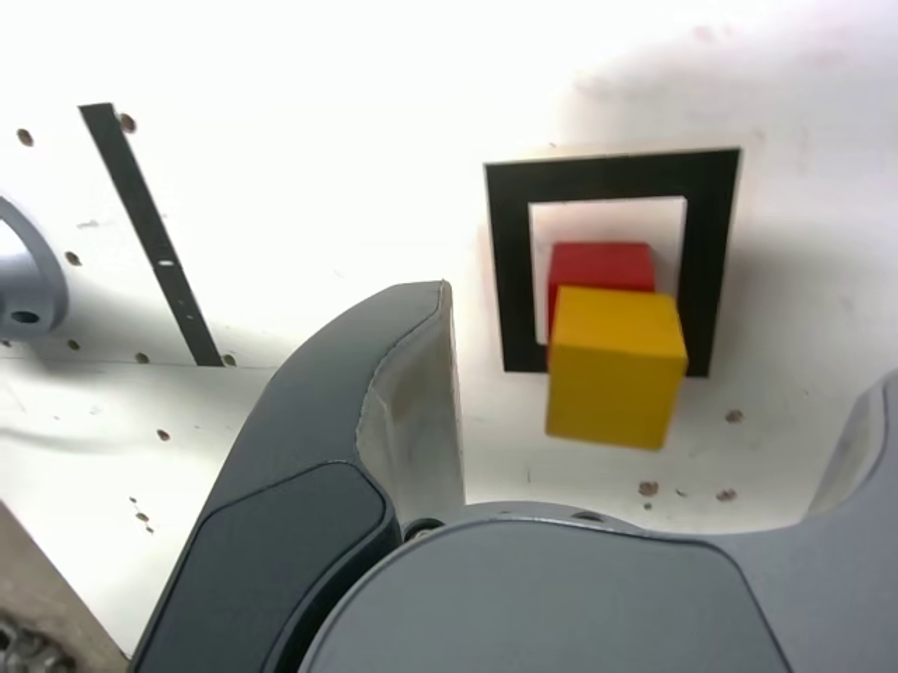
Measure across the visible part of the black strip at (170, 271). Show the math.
Real size ≈ 14.9 cm
Edges: (94, 104), (213, 365)
Size in the image = √((213 - 94)² + (365 - 104)²) = 287 px
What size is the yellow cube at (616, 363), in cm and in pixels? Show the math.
Real size ≈ 5.4 cm
Edges: (610, 443), (623, 292)
Size in the image = √((623 - 610)² + (443 - 292)²) = 152 px
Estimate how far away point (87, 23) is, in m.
0.23
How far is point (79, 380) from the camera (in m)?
0.37
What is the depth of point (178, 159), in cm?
25.9
